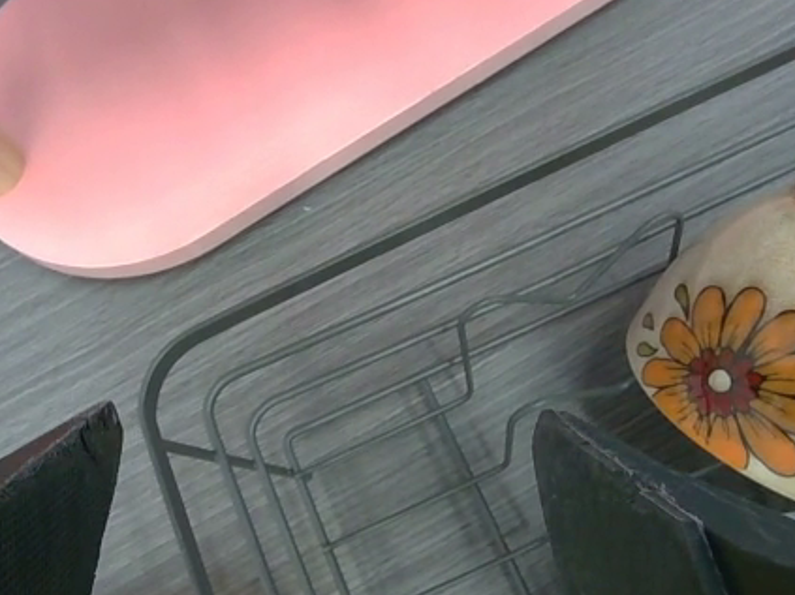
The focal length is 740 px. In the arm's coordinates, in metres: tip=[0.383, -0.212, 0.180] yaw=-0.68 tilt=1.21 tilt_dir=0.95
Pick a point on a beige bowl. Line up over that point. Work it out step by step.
Beige bowl: at (790, 342)
Where the gripper would land: (400, 508)
Offset right in the picture ≈ 0.111 m
Offset up in the picture ≈ 0.028 m
Picture right, in the arm's axes = (cos(yaw), sin(yaw)) = (cos(-0.68), sin(-0.68)) = (0.778, -0.629)
Picture up, in the arm's axes = (-sin(yaw), cos(yaw)) = (0.629, 0.778)
Move = offset right * picture right + offset up * picture up = 0.111 * (0.778, -0.629) + 0.028 * (0.629, 0.778) = (0.104, -0.048) m
Target = tip + move = (0.383, -0.212) + (0.104, -0.048) = (0.487, -0.260) m
Distance to move = sqrt(0.104^2 + (-0.048)^2) = 0.115 m
Lined up already (within 0.02 m)? 0.115 >= 0.02, so no
